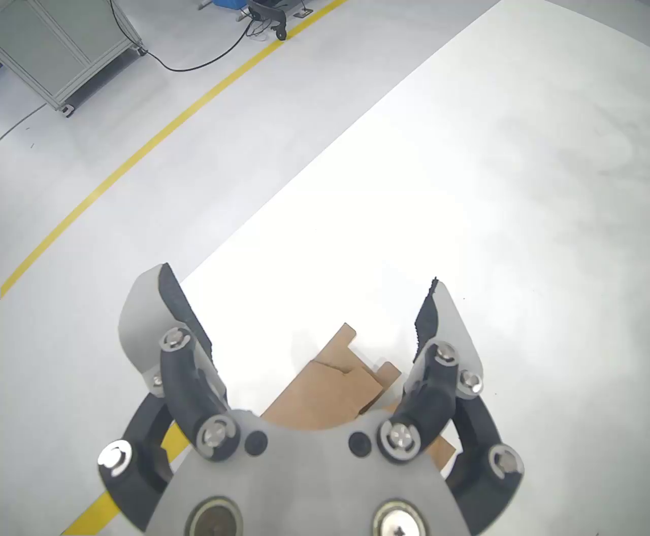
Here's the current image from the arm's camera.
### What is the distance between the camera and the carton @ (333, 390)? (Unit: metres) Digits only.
0.246

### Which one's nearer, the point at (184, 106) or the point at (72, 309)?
point at (72, 309)

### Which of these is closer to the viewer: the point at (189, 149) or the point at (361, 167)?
point at (361, 167)

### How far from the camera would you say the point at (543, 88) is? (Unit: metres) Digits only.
0.352

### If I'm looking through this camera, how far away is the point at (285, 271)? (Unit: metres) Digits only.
0.319

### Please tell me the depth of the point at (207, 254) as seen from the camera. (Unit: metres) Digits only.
1.093

